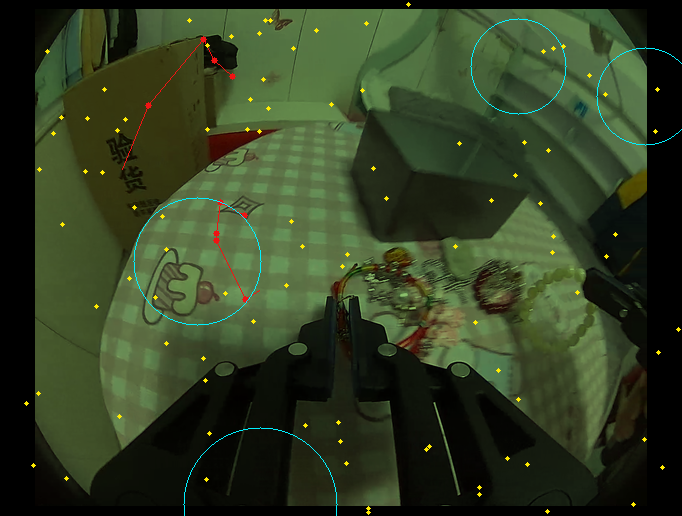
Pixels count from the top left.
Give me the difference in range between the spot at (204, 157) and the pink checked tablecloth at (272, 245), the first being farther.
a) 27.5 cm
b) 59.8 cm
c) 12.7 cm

b)

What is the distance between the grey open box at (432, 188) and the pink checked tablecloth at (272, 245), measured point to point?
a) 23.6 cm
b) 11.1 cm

b)

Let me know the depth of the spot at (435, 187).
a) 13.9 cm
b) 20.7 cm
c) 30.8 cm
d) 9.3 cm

a)

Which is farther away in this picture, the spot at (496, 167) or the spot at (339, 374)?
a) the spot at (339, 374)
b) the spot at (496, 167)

b)

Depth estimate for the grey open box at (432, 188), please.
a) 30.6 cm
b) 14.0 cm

b)

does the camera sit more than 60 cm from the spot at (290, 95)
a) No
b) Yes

b)

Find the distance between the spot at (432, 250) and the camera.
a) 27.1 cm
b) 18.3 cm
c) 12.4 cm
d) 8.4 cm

b)

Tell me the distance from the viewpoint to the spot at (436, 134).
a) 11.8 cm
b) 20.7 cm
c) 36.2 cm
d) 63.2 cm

b)

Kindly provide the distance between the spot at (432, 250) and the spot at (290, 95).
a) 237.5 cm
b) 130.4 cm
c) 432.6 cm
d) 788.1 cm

b)

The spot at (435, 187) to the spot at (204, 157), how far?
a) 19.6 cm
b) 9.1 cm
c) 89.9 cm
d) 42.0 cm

c)

